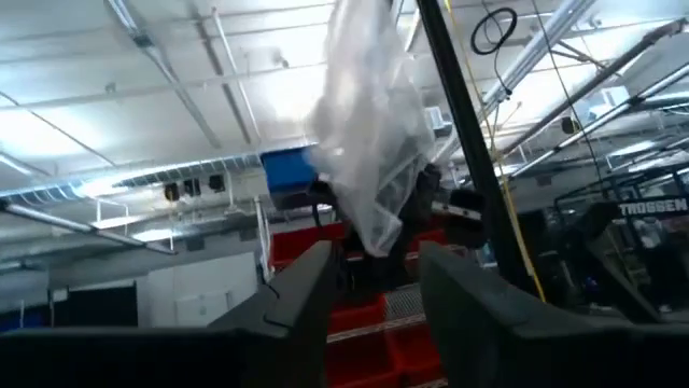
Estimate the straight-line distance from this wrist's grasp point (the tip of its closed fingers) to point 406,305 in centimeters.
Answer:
213.5

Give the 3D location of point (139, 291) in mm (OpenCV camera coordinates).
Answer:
(-2782, 1264, 4632)

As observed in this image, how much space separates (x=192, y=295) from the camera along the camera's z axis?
183.83 inches

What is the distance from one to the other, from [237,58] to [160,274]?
324.6 cm

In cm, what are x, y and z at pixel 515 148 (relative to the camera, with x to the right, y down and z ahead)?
(240.7, -70.0, 496.9)

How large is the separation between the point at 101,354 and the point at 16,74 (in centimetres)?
389.9

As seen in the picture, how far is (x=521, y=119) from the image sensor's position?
471.8 cm

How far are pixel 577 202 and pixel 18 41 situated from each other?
20.947ft

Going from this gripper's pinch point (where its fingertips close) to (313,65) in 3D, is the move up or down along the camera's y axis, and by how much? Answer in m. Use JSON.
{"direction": "up", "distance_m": 1.267}

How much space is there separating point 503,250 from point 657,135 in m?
6.29

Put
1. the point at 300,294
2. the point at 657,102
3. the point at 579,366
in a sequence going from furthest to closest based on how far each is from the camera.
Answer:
the point at 657,102
the point at 300,294
the point at 579,366

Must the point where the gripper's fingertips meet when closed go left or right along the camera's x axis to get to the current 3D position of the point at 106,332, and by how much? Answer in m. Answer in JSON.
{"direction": "left", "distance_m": 0.034}

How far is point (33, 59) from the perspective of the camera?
2.67 m

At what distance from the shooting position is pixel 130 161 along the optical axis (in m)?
4.17

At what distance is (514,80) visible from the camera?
376.2 centimetres

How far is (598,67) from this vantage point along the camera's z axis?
3.95 m

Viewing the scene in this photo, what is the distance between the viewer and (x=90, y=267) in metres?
4.83

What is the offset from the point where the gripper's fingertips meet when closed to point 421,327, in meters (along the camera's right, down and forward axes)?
(0.429, 0.746, 1.940)

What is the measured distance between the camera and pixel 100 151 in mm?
3869

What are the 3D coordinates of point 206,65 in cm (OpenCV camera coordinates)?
(-124.3, -116.3, 305.7)

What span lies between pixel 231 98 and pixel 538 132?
3.97m

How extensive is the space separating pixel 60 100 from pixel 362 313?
3250mm

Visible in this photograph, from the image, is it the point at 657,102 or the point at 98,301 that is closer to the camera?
the point at 98,301

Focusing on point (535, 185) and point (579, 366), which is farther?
point (535, 185)

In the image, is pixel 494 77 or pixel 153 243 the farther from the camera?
pixel 153 243

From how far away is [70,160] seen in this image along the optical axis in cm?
389.1

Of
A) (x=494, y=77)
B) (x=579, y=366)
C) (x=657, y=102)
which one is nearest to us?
(x=579, y=366)
